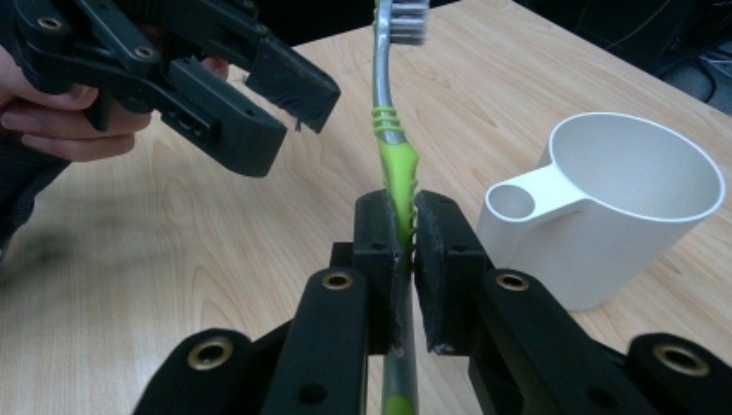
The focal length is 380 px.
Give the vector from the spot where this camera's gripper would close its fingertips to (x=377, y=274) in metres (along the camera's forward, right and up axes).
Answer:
(-0.037, -0.006, -0.007)

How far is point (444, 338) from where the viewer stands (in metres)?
0.078

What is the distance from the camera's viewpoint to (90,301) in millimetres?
245

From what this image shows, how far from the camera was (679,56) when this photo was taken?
133.1cm

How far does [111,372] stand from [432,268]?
0.747ft

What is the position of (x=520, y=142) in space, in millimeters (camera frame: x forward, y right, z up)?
(332, 137, 57)

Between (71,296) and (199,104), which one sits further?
(71,296)

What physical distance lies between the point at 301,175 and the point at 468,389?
199mm

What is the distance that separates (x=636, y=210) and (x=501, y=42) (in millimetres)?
300

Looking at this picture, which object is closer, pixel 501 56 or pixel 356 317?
pixel 356 317

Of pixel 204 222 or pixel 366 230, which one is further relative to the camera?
pixel 204 222

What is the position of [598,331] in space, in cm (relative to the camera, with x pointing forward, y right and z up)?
(22.5, 14.0, -7.5)

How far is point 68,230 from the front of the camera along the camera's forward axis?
0.282 m

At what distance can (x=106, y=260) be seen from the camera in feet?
0.870

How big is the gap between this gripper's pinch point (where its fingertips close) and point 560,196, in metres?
0.093

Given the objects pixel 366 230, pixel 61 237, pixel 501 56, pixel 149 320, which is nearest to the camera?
pixel 366 230

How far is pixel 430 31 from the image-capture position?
1.522 feet

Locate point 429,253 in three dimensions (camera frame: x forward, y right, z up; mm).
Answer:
(81, 14, -10)

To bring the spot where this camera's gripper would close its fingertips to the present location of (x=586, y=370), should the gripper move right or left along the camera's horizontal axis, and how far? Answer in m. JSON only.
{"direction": "right", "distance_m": 0.021}

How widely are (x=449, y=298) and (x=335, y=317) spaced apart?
26 mm

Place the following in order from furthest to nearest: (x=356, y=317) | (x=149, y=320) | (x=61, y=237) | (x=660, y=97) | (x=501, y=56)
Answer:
(x=501, y=56) > (x=660, y=97) > (x=61, y=237) > (x=149, y=320) > (x=356, y=317)

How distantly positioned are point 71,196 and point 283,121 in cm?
18.6

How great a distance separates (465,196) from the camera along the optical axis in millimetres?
294

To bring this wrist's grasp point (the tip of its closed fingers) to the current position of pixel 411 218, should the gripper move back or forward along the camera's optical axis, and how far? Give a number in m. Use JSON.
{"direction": "back", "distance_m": 0.020}

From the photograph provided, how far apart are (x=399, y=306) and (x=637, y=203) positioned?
19.9 centimetres

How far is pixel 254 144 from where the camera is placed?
121 millimetres

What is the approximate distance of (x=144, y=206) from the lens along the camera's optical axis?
0.296 metres
